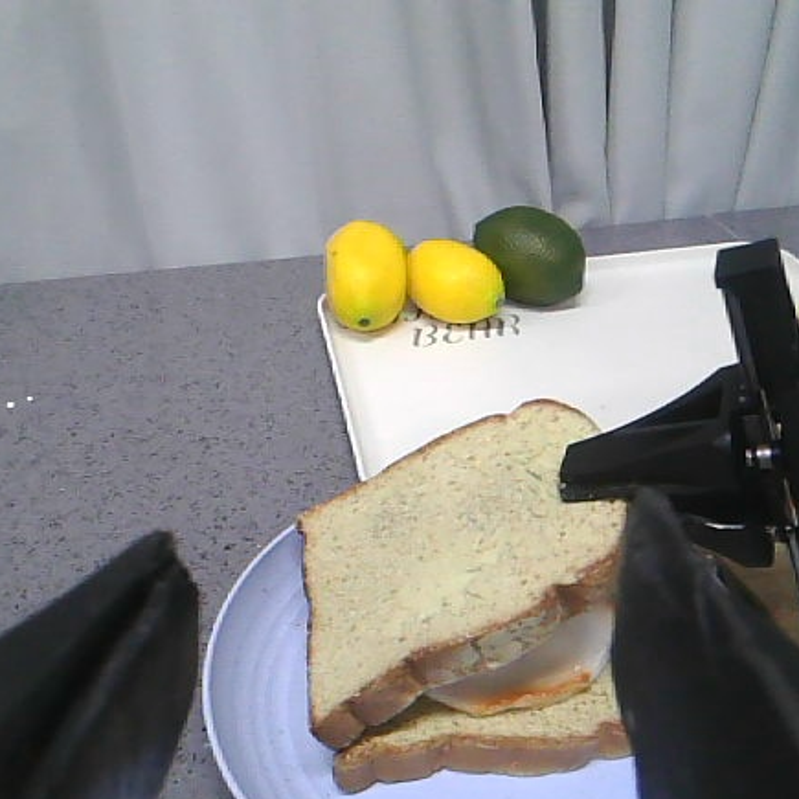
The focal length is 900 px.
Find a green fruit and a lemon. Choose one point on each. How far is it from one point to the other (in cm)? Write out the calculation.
Green fruit: pixel (539, 252), depth ~ 63.5 cm
Lemon: pixel (362, 252), depth ~ 61.6 cm
Difference across the image ~ 12.3 cm
Depth difference = 63.5 - 61.6 = 1.9 cm
Distance = sqrt(difference across the image**2 + depth difference**2) = sqrt(12.3**2 + 1.9**2) = 12.4 cm
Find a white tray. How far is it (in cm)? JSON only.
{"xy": [645, 331], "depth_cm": 63.9}
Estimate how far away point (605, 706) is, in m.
0.35
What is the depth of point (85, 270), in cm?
72.3
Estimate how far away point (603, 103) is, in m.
0.74
